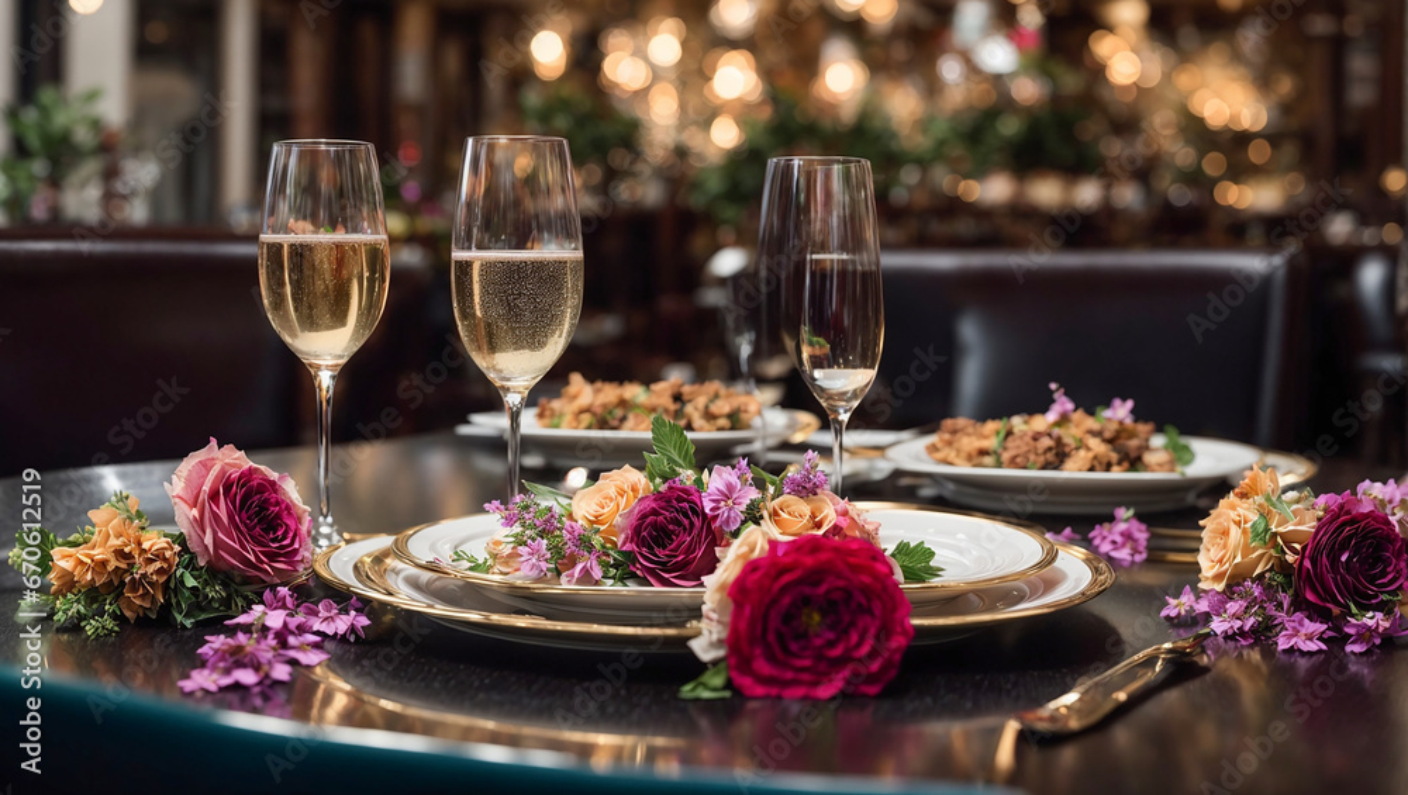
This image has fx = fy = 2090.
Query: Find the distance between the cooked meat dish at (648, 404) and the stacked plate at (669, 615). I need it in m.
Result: 0.473 m
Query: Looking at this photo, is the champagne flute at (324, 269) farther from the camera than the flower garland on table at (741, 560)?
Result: Yes
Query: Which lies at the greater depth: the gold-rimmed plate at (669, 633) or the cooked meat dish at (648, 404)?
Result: The cooked meat dish
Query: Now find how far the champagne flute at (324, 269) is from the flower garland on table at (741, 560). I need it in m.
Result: 0.310 m
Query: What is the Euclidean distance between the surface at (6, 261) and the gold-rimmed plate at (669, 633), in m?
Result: 1.127 m
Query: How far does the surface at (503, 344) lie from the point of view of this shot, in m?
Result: 0.951 m
